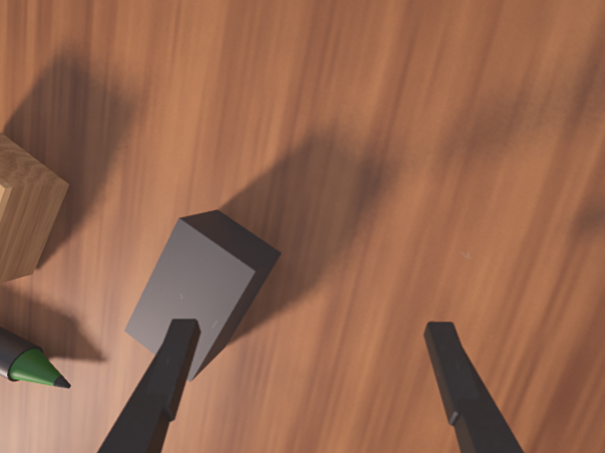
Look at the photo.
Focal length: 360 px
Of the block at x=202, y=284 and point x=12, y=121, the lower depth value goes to the block at x=202, y=284.
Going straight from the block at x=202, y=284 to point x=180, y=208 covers 0.044 metres.
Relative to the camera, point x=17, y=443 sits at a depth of 0.210 metres.
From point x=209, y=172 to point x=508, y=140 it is 0.112 metres.
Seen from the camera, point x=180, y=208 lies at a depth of 0.156 metres.
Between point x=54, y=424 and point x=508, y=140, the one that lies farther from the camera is point x=54, y=424.
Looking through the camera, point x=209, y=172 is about 0.149 metres away.
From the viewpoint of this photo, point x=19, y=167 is 0.158 metres away.
